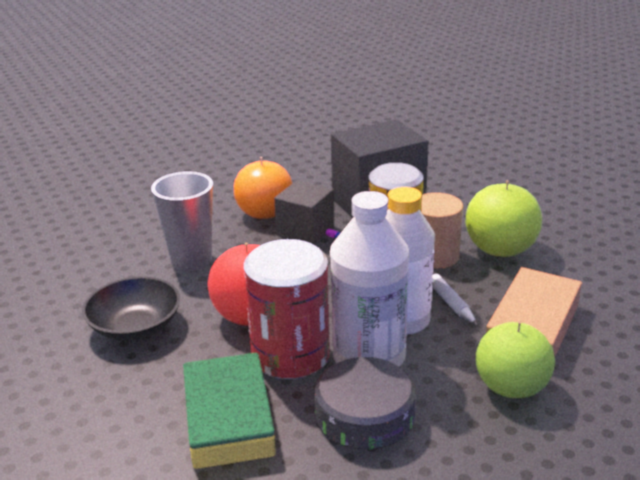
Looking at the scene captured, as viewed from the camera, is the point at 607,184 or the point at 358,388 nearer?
the point at 358,388

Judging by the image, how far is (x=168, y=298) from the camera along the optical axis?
845 millimetres

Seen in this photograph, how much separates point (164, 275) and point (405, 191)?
0.302m

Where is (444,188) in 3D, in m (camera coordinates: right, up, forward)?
(0.162, 0.067, 1.071)

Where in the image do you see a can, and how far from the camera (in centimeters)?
(288,308), 70.9 centimeters

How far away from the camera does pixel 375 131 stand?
3.304 feet

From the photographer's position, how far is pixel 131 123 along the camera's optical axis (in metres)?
1.288

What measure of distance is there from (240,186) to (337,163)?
0.123 m

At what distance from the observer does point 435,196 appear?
912 millimetres

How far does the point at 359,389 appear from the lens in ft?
2.258

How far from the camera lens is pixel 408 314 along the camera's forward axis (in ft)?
2.611

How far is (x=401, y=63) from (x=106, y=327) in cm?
86.8

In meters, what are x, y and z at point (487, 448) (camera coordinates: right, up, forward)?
(0.137, -0.171, 0.674)

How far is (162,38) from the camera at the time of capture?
1668 millimetres

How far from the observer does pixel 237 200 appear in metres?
0.994

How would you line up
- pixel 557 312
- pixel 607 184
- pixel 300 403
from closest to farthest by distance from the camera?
pixel 300 403, pixel 557 312, pixel 607 184

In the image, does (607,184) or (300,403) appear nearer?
(300,403)

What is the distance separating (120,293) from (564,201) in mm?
554

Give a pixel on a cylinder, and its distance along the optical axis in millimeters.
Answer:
(444,226), 880 millimeters
